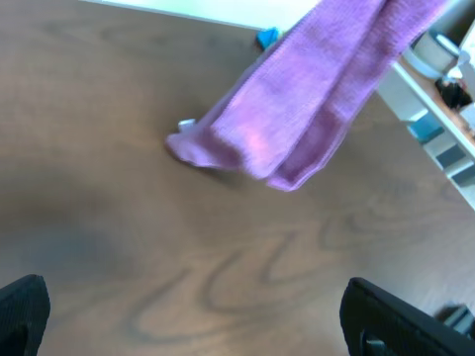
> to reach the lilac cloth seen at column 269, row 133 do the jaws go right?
yes
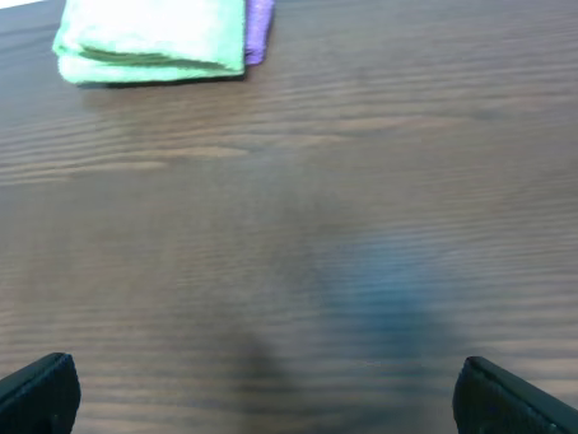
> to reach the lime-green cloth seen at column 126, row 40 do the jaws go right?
no
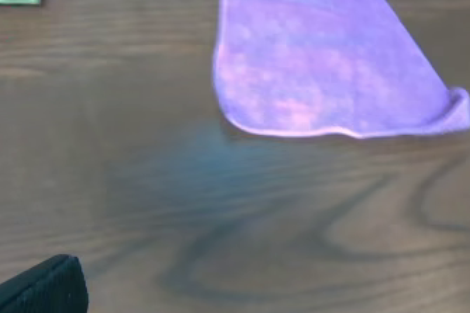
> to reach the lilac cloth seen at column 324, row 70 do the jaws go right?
yes
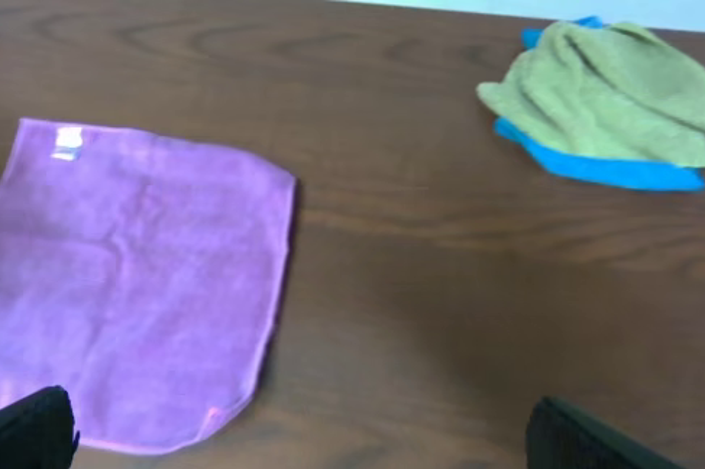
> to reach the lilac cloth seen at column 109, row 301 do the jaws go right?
no
